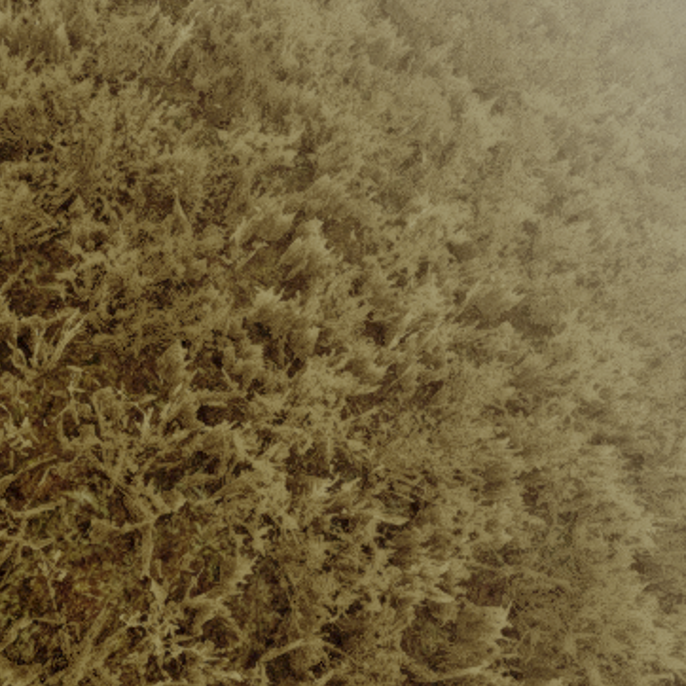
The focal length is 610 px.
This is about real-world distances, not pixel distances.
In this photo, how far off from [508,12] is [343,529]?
535 centimetres

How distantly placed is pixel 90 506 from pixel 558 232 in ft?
13.3

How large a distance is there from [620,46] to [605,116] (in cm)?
112

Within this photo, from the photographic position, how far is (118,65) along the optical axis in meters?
3.66

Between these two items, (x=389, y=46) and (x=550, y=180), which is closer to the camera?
(x=389, y=46)

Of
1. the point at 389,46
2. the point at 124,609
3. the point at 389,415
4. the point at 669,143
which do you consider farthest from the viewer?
the point at 669,143

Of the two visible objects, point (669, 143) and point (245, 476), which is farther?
point (669, 143)

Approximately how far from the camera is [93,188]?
3.21 m

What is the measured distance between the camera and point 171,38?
4045 mm

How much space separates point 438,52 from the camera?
5.27 metres

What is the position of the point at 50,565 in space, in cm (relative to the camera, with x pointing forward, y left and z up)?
(254, 124, -93)

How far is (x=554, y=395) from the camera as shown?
4.46 metres

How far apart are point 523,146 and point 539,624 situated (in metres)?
3.76

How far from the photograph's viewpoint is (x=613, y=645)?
10.9 feet

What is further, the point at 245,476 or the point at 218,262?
the point at 218,262

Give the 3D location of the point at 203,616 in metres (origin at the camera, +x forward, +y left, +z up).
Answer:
(2.82, 0.65, -1.24)

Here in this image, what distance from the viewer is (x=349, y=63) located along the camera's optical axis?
4641mm

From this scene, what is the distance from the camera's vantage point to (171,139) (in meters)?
3.52

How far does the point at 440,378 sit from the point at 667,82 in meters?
5.91

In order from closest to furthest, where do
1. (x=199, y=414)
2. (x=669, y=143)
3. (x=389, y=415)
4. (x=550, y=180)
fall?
1. (x=199, y=414)
2. (x=389, y=415)
3. (x=550, y=180)
4. (x=669, y=143)

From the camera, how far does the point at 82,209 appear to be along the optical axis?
126 inches

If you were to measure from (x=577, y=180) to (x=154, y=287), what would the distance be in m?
4.01

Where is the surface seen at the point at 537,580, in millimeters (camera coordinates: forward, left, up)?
(3811, -1138, -1402)
